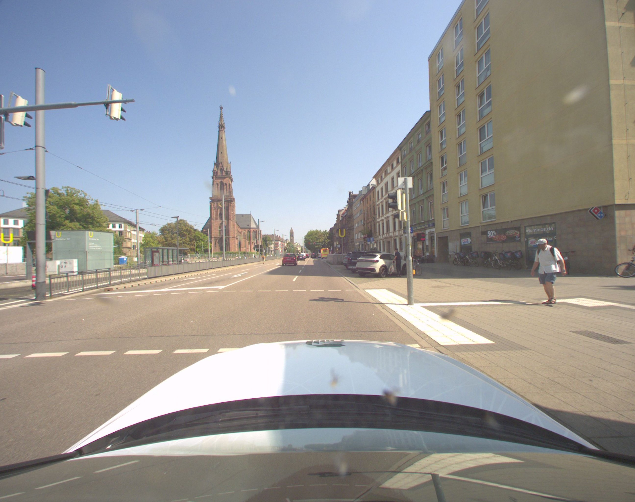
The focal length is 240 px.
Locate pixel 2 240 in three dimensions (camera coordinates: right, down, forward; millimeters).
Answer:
(-33595, -903, 24967)

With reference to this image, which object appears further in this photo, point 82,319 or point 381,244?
point 381,244

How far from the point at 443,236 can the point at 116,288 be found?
27.1 meters

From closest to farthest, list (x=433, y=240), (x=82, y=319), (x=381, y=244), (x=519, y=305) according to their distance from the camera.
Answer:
(x=82, y=319), (x=519, y=305), (x=433, y=240), (x=381, y=244)

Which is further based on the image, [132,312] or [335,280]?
[335,280]

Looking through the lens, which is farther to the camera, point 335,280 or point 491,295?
point 335,280

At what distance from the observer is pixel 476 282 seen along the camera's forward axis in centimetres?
1100

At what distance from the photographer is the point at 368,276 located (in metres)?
14.5

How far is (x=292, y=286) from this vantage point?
10.8 m

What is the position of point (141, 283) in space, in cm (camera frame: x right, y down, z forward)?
(-1064, 200, 1405)

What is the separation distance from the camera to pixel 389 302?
693cm

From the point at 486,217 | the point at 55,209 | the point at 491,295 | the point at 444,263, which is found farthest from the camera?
the point at 55,209

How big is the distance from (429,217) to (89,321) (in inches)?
1154

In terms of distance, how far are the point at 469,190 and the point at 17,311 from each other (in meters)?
26.6

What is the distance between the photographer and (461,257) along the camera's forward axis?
66.8 ft

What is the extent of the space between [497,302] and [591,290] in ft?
13.4

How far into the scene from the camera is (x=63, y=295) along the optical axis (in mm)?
10213

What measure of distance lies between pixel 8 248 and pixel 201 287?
50099mm

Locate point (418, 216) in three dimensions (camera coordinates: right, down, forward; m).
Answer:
(12.43, -4.20, 30.73)

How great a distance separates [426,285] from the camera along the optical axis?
10663 mm

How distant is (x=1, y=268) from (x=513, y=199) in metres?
47.9

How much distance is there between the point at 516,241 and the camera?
1601 centimetres

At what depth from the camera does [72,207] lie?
202 ft
